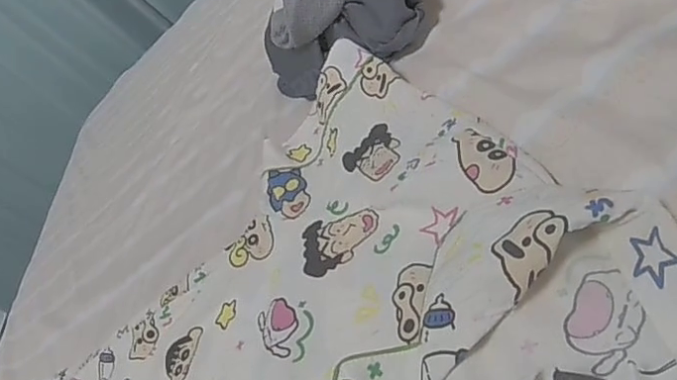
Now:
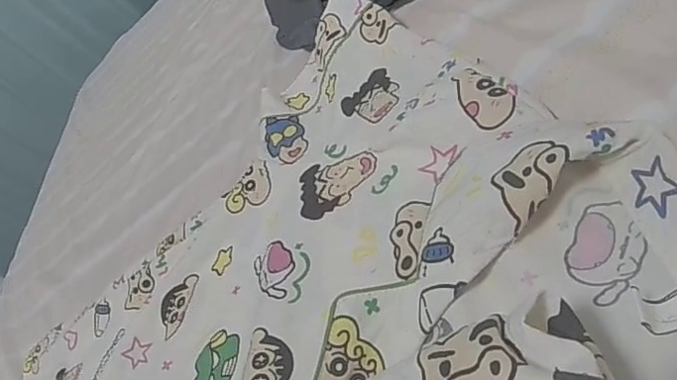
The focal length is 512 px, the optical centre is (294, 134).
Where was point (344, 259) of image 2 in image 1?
[347, 320]
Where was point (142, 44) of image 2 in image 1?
[144, 82]
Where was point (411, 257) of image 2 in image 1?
[413, 321]
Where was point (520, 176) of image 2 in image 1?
[520, 246]
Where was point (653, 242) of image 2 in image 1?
[651, 312]
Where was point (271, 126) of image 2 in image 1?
[273, 179]
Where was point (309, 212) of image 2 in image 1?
[312, 269]
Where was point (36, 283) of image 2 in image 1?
[39, 325]
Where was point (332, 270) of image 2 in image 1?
[335, 330]
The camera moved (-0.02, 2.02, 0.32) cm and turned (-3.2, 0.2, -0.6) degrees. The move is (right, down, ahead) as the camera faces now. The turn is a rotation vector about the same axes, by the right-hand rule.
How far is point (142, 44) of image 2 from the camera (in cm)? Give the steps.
Same point in image 1: (144, 82)
Lens distortion: small
Without the rotation = (144, 82) rotated by (3.2, -0.2, 0.6) degrees = (142, 51)
Shift in y = 51 - 44 = 7 px, too small to triangulate
Depth ≈ 113.3 cm
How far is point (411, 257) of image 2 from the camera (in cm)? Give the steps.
Same point in image 1: (413, 321)
Lens distortion: too large to triangulate
Depth ≈ 25.7 cm
